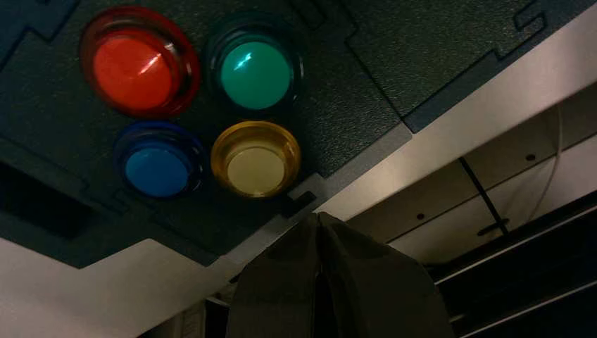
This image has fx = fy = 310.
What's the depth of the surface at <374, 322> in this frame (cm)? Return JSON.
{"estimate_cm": 7}
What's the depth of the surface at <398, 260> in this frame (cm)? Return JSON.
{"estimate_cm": 9}
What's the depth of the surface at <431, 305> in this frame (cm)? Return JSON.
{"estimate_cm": 7}
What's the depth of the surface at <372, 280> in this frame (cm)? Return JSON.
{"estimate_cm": 8}
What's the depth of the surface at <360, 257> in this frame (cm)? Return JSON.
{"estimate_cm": 9}
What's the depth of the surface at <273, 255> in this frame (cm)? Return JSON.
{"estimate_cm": 9}
